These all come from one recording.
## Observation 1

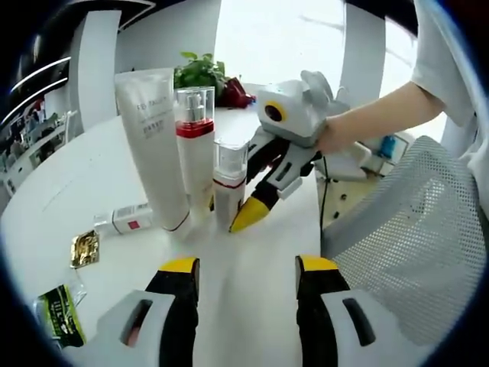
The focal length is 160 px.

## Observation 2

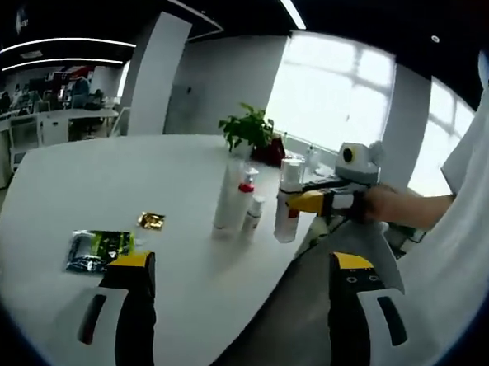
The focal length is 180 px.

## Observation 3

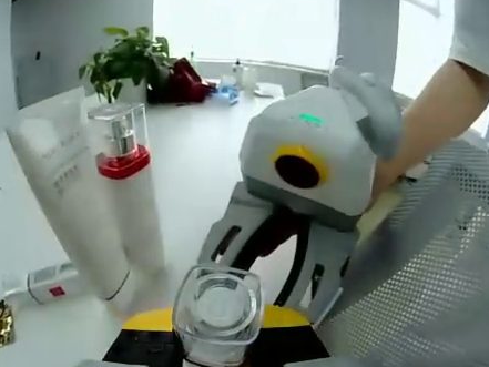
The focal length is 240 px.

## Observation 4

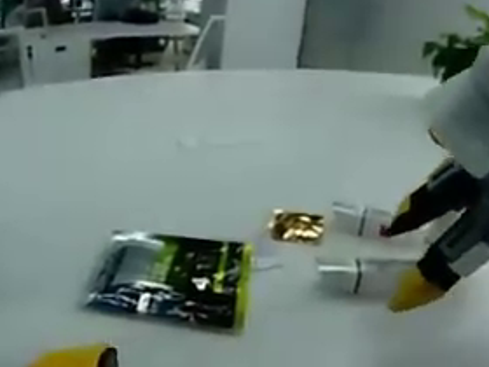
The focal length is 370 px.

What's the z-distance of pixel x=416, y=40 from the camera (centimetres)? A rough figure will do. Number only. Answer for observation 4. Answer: 267
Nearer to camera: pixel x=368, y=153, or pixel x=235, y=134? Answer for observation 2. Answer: pixel x=368, y=153
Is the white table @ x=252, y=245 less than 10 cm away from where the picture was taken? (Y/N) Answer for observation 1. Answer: N
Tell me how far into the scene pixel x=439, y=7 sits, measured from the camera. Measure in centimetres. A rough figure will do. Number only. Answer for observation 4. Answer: 240
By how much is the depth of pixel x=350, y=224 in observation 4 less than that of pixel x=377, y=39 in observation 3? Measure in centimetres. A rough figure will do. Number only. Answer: 126
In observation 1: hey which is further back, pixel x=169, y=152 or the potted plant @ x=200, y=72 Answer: potted plant @ x=200, y=72
